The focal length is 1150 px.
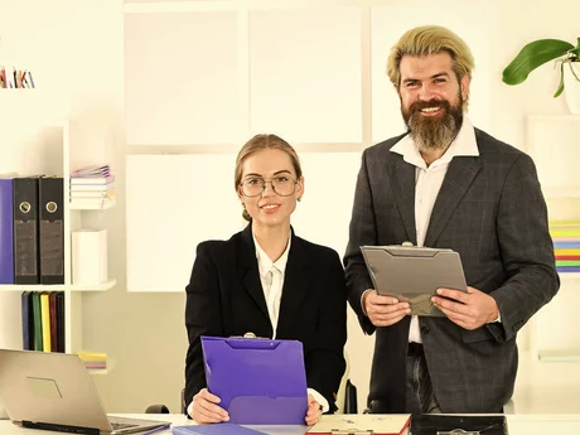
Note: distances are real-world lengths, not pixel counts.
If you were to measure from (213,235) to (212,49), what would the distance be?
2.60 feet

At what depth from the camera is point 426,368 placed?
3.57 m

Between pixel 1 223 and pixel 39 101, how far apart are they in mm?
531

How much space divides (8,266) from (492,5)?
2339 mm

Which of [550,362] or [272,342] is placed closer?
[272,342]

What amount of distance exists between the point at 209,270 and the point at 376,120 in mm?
1558

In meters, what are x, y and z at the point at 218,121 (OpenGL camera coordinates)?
(-0.30, 0.41, -4.89)

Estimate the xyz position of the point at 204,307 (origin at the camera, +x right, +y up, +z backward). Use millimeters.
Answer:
(-259, -272, -3493)

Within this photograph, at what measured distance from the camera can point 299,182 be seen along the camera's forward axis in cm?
355

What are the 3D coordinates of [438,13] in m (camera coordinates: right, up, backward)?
(0.61, 0.85, -4.75)

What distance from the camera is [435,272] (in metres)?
3.30

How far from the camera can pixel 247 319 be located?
3497 millimetres

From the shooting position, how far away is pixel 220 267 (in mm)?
3524

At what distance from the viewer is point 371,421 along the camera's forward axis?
3.20 m

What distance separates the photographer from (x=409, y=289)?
340cm

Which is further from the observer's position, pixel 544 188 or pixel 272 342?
pixel 544 188

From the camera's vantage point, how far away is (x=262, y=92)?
4.87 metres

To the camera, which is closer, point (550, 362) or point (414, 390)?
point (414, 390)

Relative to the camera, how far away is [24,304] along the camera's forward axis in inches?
192

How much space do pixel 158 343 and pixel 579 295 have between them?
6.20 ft

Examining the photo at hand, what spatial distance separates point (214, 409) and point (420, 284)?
706mm
